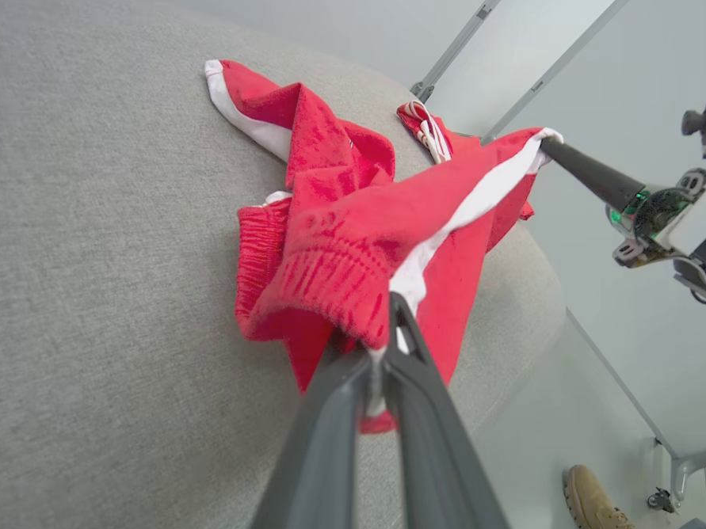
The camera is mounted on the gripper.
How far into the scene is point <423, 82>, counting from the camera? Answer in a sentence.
Relative to the camera, point <423, 82> sits at a depth of 1.263 m.
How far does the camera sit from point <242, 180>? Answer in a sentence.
As far as I can tell, point <242, 180> is 0.266 m from the camera.
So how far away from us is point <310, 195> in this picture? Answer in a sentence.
The camera sees point <310, 195> at a depth of 0.224 m.
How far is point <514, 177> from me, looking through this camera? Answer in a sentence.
In this image, the depth of point <514, 177> is roughly 0.240 m.
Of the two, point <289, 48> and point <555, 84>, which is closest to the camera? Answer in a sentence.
Between point <289, 48> and point <555, 84>, the lens is nearest to point <289, 48>.
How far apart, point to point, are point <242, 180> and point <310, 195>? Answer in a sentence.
The distance of point <242, 180> from point <310, 195> is about 0.067 m.
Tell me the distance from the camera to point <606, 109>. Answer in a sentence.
Looking through the camera, point <606, 109> is about 1.061 m away.
